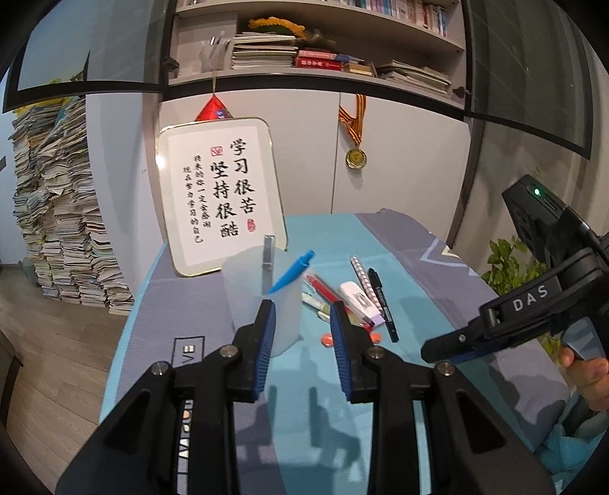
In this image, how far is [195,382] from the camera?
64 mm

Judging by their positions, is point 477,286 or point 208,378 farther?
point 477,286

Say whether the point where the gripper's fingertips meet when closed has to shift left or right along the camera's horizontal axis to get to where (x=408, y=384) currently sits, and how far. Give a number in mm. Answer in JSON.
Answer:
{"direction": "right", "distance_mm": 33}

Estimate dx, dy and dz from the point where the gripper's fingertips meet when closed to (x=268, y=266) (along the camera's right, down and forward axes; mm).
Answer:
(-37, -17, 99)

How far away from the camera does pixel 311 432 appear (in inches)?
6.15

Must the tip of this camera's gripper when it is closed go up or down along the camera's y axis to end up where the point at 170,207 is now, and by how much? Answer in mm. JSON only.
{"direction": "up", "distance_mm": 97}

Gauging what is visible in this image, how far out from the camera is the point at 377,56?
0.69 m

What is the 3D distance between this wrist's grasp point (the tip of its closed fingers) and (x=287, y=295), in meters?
0.07

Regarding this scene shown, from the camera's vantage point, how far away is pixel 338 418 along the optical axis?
0.555ft

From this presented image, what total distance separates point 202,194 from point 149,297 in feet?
0.57

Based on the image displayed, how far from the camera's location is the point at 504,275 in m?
0.45

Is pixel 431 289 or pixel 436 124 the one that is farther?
pixel 436 124

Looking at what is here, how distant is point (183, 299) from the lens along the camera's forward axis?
0.29 meters

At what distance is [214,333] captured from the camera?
0.810 ft

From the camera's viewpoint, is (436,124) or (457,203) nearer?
(436,124)

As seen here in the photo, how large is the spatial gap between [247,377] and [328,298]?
0.24 m

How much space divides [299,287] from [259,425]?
0.445 feet

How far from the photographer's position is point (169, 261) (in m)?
0.35

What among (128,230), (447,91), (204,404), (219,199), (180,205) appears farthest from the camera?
(447,91)

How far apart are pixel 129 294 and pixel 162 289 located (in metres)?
0.76

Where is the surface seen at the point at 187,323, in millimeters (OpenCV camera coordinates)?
(-147, 93, 254)

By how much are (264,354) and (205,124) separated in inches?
14.34

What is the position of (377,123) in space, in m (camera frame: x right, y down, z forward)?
(0.215, -0.376, 0.607)

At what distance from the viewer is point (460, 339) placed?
0.12m

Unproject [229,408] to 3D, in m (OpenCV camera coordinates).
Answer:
(-0.023, 0.047, 0.055)

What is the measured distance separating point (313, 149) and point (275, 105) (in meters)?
0.17

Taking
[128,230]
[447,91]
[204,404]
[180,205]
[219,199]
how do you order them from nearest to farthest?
[204,404] → [180,205] → [219,199] → [128,230] → [447,91]
